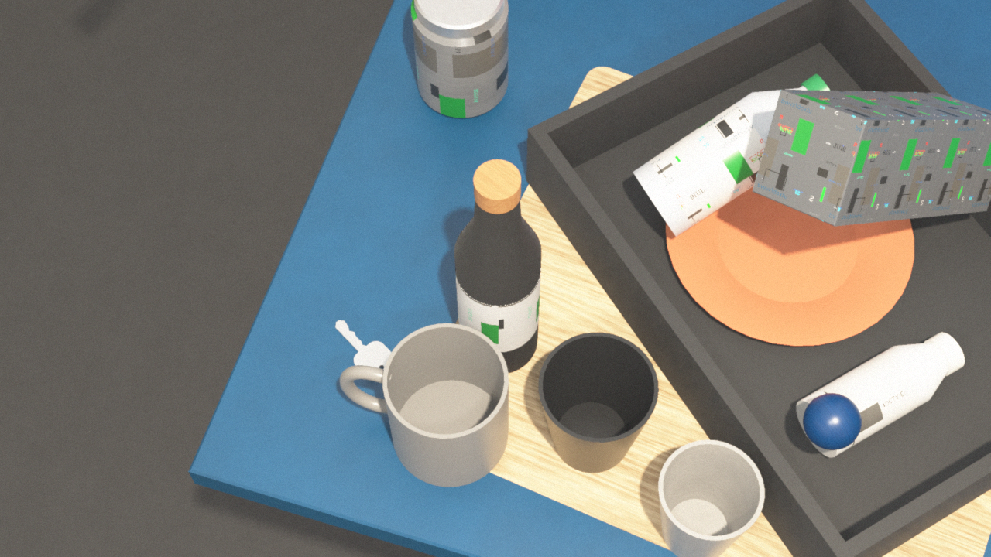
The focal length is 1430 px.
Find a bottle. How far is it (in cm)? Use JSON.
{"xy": [499, 266], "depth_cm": 95.3}
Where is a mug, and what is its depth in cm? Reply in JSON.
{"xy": [442, 401], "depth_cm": 107.4}
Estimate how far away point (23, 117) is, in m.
2.350
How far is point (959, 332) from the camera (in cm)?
110.0
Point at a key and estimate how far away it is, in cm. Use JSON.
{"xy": [365, 353], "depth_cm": 109.4}
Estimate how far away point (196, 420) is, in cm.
209.4
